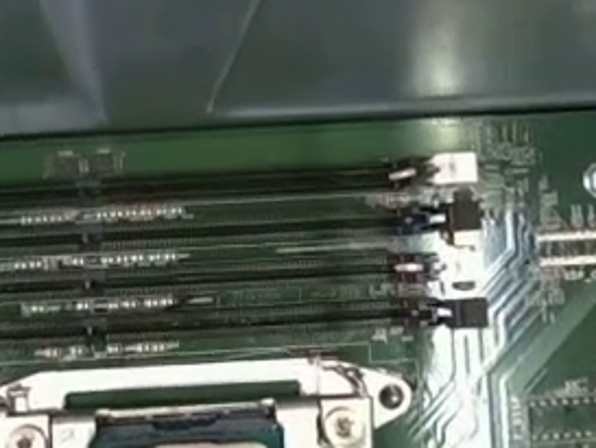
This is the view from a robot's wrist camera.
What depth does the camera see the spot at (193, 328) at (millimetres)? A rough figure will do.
The distance from the camera to the spot at (193, 328) comes out to 194 millimeters.
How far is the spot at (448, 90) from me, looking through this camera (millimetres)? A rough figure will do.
In this image, the depth of the spot at (448, 90) is roughly 187 millimeters.
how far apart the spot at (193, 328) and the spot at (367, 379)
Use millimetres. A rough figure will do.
The straight-line distance between the spot at (193, 328) and the spot at (367, 379) is 41 millimeters.
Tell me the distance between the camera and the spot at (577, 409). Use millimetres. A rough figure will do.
The distance from the camera to the spot at (577, 409) comes out to 211 millimeters.
